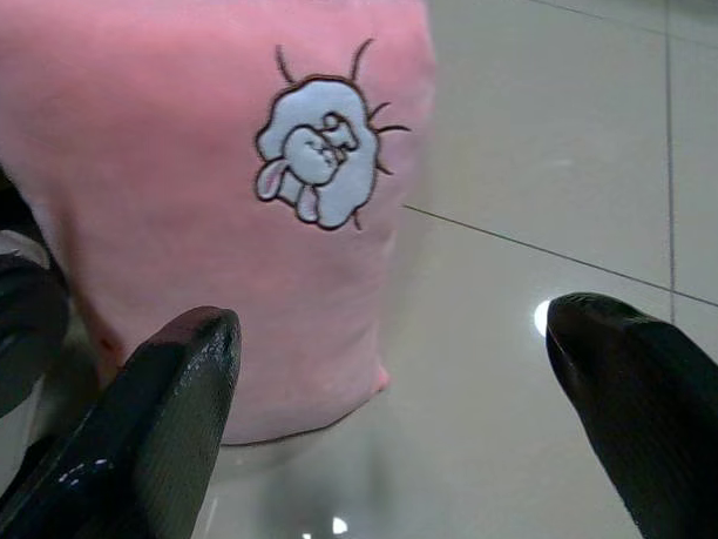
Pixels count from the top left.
(1) So which is further, point column 341, row 122 or point column 400, row 398? Reply in plain English.
Solution: My answer is point column 400, row 398.
(2) So which is further, point column 581, row 404 or point column 659, row 494? Reply in plain English.
Solution: My answer is point column 581, row 404.
(3) So which is further, point column 347, row 343 or point column 671, row 288? Reply in plain English.
Solution: My answer is point column 671, row 288.
